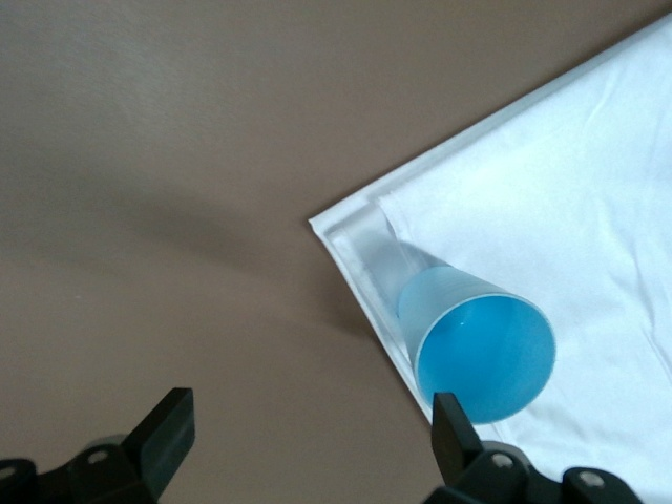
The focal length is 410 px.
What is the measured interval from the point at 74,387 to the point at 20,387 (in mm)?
31

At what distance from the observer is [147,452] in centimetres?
11.7

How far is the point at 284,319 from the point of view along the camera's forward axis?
263 mm

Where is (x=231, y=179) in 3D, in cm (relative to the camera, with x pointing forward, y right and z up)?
(24.4, -6.5, 4.7)

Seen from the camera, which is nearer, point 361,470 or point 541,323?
point 541,323

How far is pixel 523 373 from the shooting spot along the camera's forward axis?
0.220 meters

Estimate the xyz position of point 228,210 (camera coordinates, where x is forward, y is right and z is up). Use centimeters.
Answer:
(24.7, -6.7, 2.8)

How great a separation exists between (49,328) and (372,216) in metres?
0.210

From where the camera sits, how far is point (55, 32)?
218 mm

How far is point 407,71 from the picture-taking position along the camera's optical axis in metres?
0.244

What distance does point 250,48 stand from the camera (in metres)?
0.231

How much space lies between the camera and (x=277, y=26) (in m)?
0.231

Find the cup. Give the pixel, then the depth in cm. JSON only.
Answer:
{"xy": [485, 352], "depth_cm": 24.4}

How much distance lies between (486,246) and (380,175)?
0.083 metres

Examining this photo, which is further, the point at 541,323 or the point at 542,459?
the point at 542,459

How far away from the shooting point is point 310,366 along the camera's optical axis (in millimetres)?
272

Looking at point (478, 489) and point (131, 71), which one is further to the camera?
point (131, 71)

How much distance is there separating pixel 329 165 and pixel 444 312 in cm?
11.3
